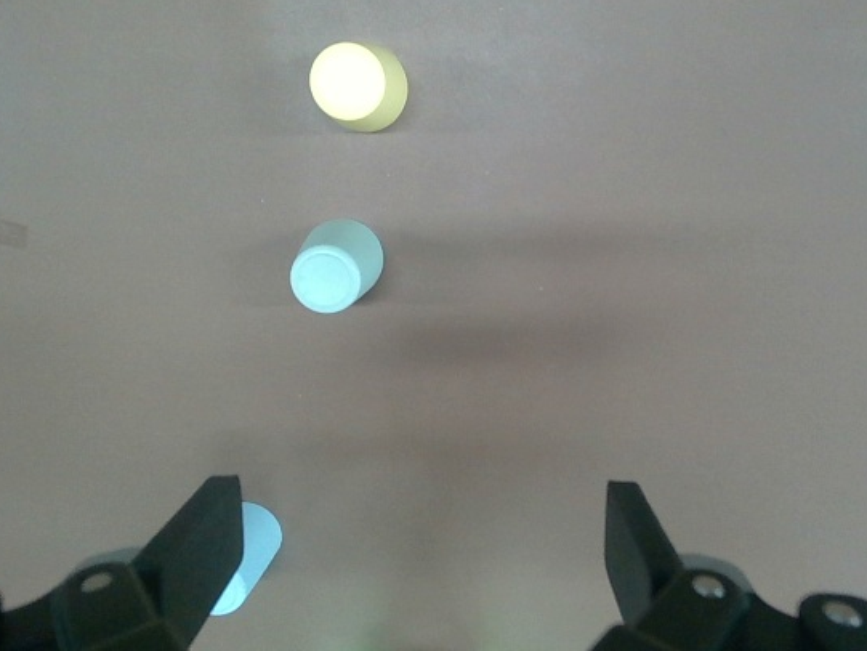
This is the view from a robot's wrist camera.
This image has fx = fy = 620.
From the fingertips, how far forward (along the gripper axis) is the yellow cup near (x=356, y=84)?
31.7 centimetres
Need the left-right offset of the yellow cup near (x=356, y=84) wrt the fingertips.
left: 7.1 centimetres
